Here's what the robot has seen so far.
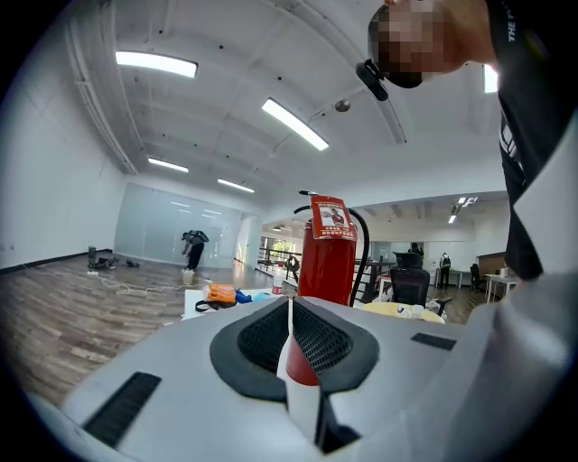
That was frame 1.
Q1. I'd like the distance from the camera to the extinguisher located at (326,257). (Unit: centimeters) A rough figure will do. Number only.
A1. 28

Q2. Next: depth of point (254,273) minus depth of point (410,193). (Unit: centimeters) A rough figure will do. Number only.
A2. 282

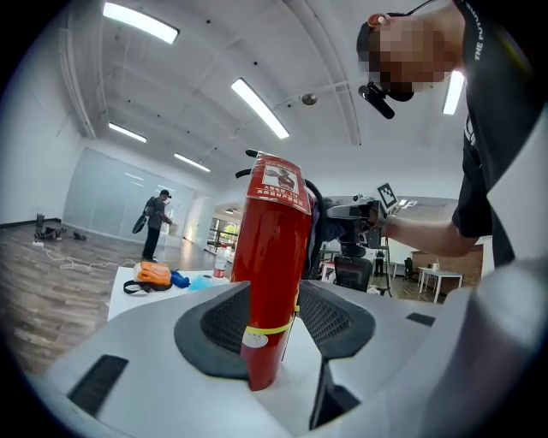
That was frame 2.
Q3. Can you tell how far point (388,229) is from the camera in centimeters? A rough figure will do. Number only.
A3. 26

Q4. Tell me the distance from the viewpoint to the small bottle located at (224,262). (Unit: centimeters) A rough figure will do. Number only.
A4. 70

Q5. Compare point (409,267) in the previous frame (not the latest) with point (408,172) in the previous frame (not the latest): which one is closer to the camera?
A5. point (409,267) in the previous frame (not the latest)

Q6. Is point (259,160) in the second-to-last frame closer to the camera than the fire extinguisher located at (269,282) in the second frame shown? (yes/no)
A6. No

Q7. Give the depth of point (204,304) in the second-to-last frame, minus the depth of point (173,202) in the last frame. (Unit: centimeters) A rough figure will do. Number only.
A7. -352

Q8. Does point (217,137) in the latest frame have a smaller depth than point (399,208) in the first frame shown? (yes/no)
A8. Yes

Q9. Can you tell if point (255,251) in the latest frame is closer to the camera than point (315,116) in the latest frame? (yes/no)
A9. Yes

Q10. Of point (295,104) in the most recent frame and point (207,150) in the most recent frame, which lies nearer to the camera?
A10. point (295,104) in the most recent frame

